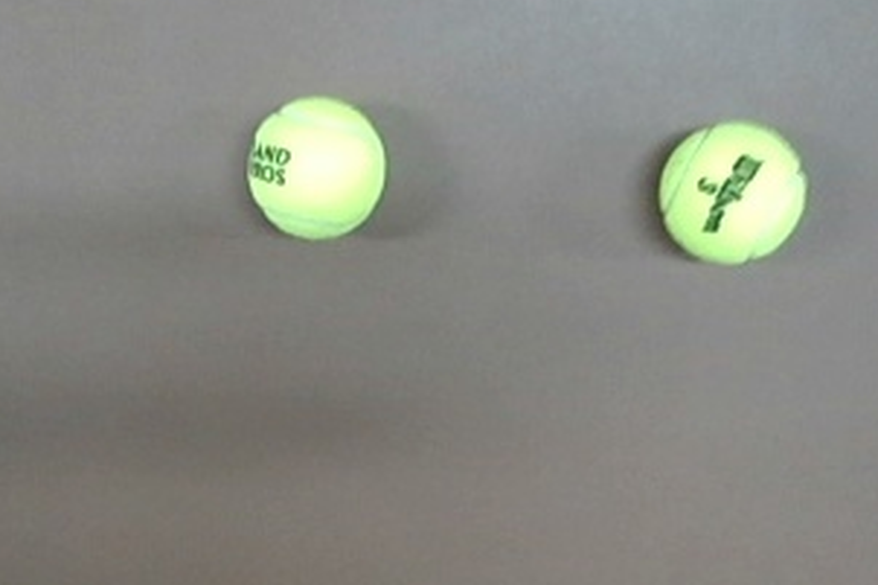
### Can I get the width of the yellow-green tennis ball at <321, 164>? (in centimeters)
6.5 cm

